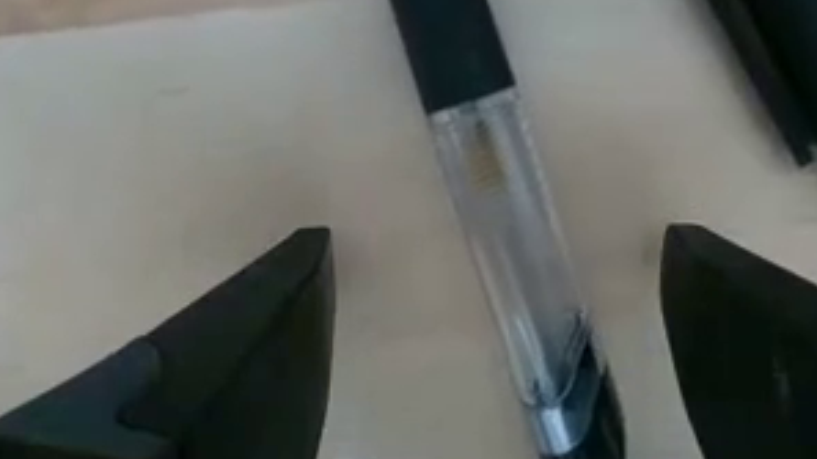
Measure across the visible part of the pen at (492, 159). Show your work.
Actual size ~ 1.1 cm
Opposite edges: (446, 175), (532, 147)
Size in the image = sqrt((532 - 446)**2 + (175 - 147)**2) = 90 px
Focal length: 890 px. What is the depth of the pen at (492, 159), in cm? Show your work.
Distance = focal length * actual size / size in the image = 890 * 1.1 / 90 = 10.9 cm
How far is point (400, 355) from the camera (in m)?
0.119
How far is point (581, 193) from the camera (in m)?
0.117
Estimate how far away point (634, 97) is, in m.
0.116
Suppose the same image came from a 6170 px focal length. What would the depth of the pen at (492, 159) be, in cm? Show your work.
Distance = focal length * actual size / size in the image = 6170 * 1.1 / 90 = 75.4 cm
